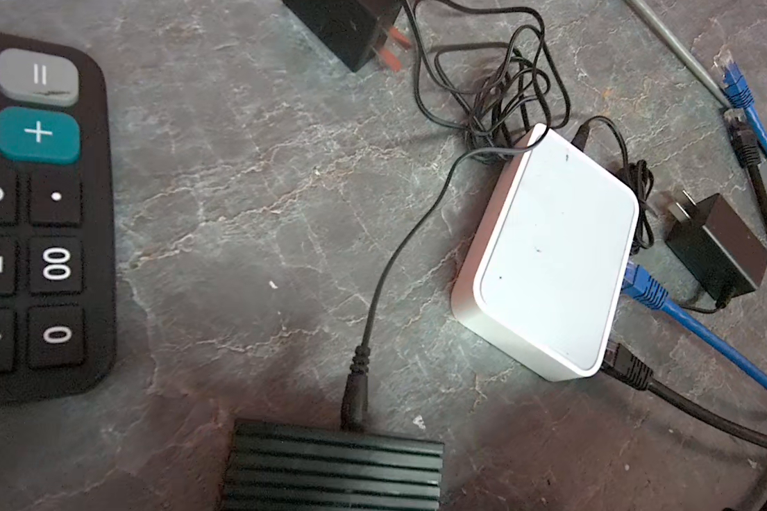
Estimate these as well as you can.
If arms enter from the left and right edges of the photo and the nearer arm always does the grasp, should the left arm take the white box at (535, 294)?
Answer:
no
Suppose someone pokes the white box at (535, 294) so it slides left in the picture; does it go toward the centre or away from the centre of the frame?
Answer:
toward the centre
